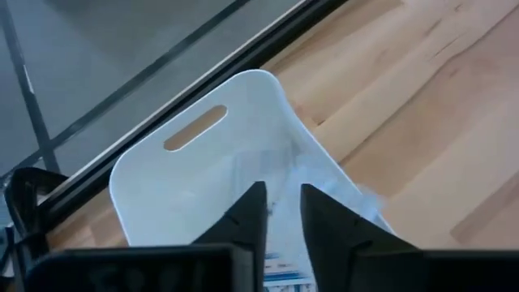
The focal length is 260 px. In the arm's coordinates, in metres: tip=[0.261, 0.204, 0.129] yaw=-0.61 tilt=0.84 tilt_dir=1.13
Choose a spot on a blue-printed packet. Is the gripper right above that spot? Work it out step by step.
Blue-printed packet: at (283, 268)
Spot straight below the gripper: (302, 236)
Gap right in the picture ≈ -0.017 m
Gap up in the picture ≈ -0.023 m
Picture right, in the arm's axes = (cos(yaw), sin(yaw)) = (cos(-0.61), sin(-0.61)) = (0.820, -0.573)
Picture up, in the arm's axes = (-sin(yaw), cos(yaw)) = (0.573, 0.820)
Move = gap right × picture right + gap up × picture up = -0.017 × (0.820, -0.573) + (-0.023) × (0.573, 0.820) = (-0.027, -0.009) m
Goal = tip + move = (0.261, 0.204) + (-0.027, -0.009) = (0.234, 0.195) m
Length of the move = √((-0.027)² + (-0.009)²) = 0.028 m
Lined up (within 0.02 m)? 0.028 ≥ 0.02, so no
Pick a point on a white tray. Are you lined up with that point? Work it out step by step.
White tray: at (203, 162)
Spot straight below the gripper: (302, 236)
Gap right in the picture ≈ -0.084 m
Gap up in the picture ≈ 0.064 m
Picture right, in the arm's axes = (cos(yaw), sin(yaw)) = (cos(-0.61), sin(-0.61)) = (0.820, -0.573)
Picture up, in the arm's axes = (-sin(yaw), cos(yaw)) = (0.573, 0.820)
Move = gap right × picture right + gap up × picture up = -0.084 × (0.820, -0.573) + 0.064 × (0.573, 0.820) = (-0.032, 0.101) m
Goal = tip + move = (0.261, 0.204) + (-0.032, 0.101) = (0.229, 0.305) m
Length of the move = √((-0.032)² + 0.101²) = 0.106 m
Lined up (within 0.02 m)? 0.106 ≥ 0.02, so no
